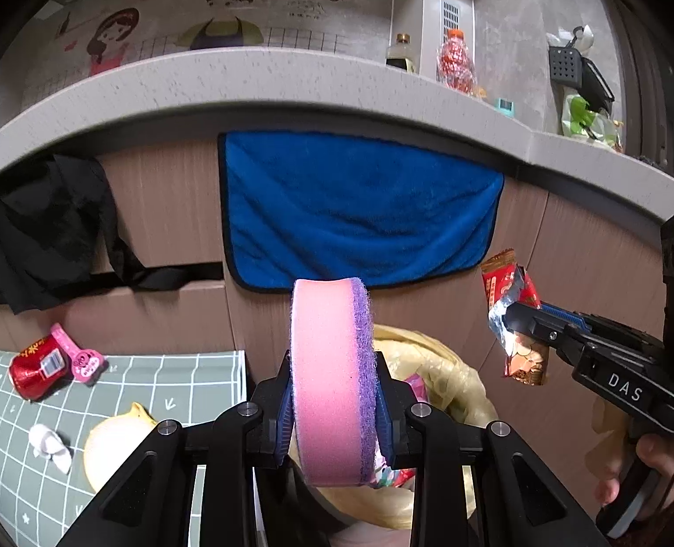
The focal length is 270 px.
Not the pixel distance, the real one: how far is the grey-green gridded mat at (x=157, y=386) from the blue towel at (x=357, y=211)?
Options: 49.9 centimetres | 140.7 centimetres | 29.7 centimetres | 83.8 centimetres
29.7 centimetres

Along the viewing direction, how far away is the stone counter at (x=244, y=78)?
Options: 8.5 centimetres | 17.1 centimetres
17.1 centimetres

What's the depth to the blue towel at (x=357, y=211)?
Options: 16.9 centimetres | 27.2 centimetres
27.2 centimetres

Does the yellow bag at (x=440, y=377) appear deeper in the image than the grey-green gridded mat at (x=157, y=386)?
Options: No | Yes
Yes

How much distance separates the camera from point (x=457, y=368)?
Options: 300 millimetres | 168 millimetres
300 millimetres

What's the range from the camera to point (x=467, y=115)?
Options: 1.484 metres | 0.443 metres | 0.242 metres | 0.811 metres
0.242 metres

